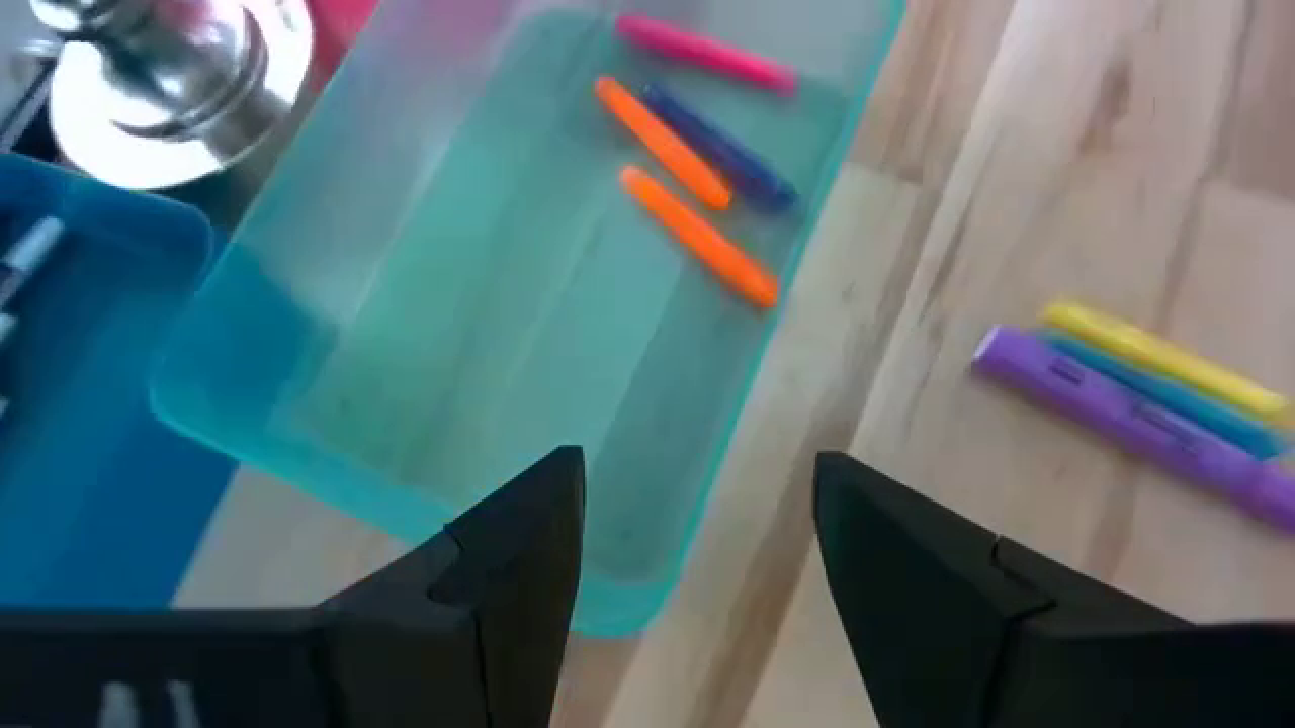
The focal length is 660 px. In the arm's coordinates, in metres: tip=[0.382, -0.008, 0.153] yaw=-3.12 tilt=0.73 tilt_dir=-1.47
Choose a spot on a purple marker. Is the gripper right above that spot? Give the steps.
Purple marker: at (1018, 360)
Spot straight below the gripper: (710, 561)
Error right in the image ≈ 0.113 m
Error up in the image ≈ 0.067 m
Image right, in the arm's axes = (cos(yaw), sin(yaw)) = (cos(-3.12), sin(-3.12)) = (-1.000, -0.022)
Image up, in the arm's axes = (-sin(yaw), cos(yaw)) = (0.022, -1.000)
Move = error right × image right + error up × image up = 0.113 × (-1.000, -0.022) + 0.067 × (0.022, -1.000) = (-0.112, -0.069) m
Goal = tip + move = (0.382, -0.008) + (-0.112, -0.069) = (0.270, -0.077) m
Length of the move = √((-0.112)² + (-0.069)²) = 0.132 m
Lined up (within 0.02 m)? 0.132 ≥ 0.02, so no
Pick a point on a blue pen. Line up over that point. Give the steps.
Blue pen: at (757, 183)
Spot straight below the gripper: (710, 561)
Error right in the image ≈ 0.025 m
Error up in the image ≈ 0.150 m
Image right, in the arm's axes = (cos(yaw), sin(yaw)) = (cos(-3.12), sin(-3.12)) = (-1.000, -0.022)
Image up, in the arm's axes = (-sin(yaw), cos(yaw)) = (0.022, -1.000)
Move = error right × image right + error up × image up = 0.025 × (-1.000, -0.022) + 0.150 × (0.022, -1.000) = (-0.022, -0.151) m
Goal = tip + move = (0.382, -0.008) + (-0.022, -0.151) = (0.360, -0.159) m
Length of the move = √((-0.022)² + (-0.151)²) = 0.153 m
Lined up to begin with (within 0.02 m)? 0.153 ≥ 0.02, so no
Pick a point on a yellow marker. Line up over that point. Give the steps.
Yellow marker: at (1113, 334)
Spot straight below the gripper: (710, 561)
Error right in the image ≈ 0.152 m
Error up in the image ≈ 0.077 m
Image right, in the arm's axes = (cos(yaw), sin(yaw)) = (cos(-3.12), sin(-3.12)) = (-1.000, -0.022)
Image up, in the arm's axes = (-sin(yaw), cos(yaw)) = (0.022, -1.000)
Move = error right × image right + error up × image up = 0.152 × (-1.000, -0.022) + 0.077 × (0.022, -1.000) = (-0.150, -0.080) m
Goal = tip + move = (0.382, -0.008) + (-0.150, -0.080) = (0.232, -0.088) m
Length of the move = √((-0.150)² + (-0.080)²) = 0.170 m
Lined up to begin with (within 0.02 m)? 0.170 ≥ 0.02, so no
